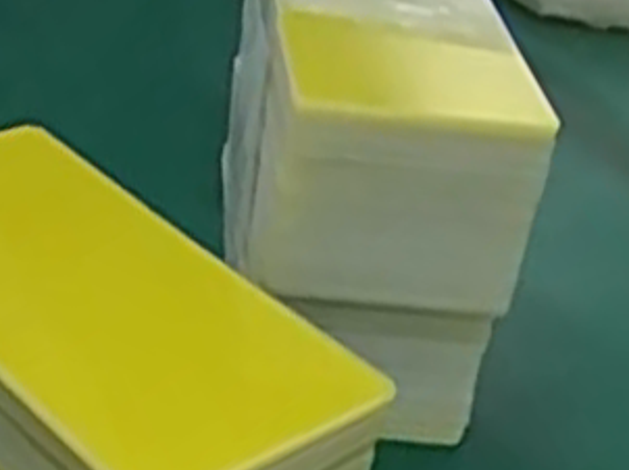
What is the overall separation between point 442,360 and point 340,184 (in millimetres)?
68

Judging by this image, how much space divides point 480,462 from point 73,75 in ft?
1.368

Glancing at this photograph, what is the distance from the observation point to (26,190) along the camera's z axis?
36.6 centimetres

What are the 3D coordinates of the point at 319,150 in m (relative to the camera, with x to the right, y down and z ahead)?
(0.001, -0.021, 0.345)

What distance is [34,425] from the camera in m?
0.309

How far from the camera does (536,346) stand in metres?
0.472

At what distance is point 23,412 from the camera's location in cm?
31.0

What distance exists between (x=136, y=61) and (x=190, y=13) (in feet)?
0.136

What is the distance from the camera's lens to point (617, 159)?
0.593m

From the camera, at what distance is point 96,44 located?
2.490 ft

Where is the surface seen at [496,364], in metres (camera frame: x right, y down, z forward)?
(0.058, 0.041, 0.457)

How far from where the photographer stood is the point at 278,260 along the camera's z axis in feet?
1.233

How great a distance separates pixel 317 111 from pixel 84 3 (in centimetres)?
42.6

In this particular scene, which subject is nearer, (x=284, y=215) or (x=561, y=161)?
(x=284, y=215)

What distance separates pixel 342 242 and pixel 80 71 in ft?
1.402

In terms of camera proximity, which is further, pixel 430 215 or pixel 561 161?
pixel 561 161

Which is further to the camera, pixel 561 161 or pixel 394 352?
pixel 561 161

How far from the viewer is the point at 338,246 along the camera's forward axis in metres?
0.368

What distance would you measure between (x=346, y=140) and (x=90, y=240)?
0.257 ft

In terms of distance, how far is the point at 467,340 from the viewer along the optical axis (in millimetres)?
390

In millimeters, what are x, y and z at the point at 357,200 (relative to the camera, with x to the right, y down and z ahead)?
(11, -9, 357)
